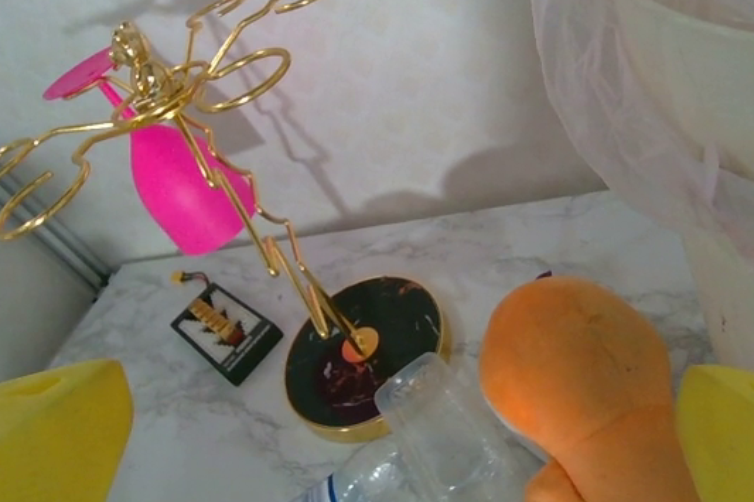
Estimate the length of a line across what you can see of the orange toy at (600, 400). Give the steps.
Physical size ≈ 9.8 cm
Edges: (507, 421), (670, 385)
Size in pixels = sqrt((670 - 507)^2 + (421 - 385)^2) = 167 px
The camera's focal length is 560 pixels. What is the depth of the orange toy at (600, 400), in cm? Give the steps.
Depth = focal length * physical size / size in pixels = 560 * 9.8 / 167 = 32.9 cm
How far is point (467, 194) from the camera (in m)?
0.593
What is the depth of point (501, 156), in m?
0.549
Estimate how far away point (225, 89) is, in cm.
55.8
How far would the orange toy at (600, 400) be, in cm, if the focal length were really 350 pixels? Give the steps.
Depth = focal length * physical size / size in pixels = 350 * 9.8 / 167 = 20.5 cm
